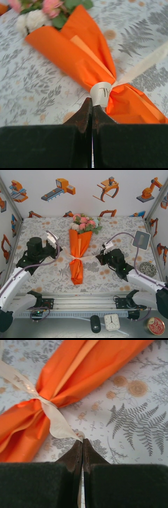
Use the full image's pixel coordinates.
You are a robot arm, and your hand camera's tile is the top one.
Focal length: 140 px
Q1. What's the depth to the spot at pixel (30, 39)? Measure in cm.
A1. The spot at pixel (30, 39) sits about 40.3 centimeters away.

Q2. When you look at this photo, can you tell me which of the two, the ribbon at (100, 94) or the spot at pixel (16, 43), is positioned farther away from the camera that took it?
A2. The spot at pixel (16, 43) is further away.

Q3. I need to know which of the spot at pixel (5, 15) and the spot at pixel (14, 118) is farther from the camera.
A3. I'd go with the spot at pixel (5, 15).

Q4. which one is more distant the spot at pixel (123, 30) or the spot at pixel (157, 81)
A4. The spot at pixel (123, 30), I'd say.

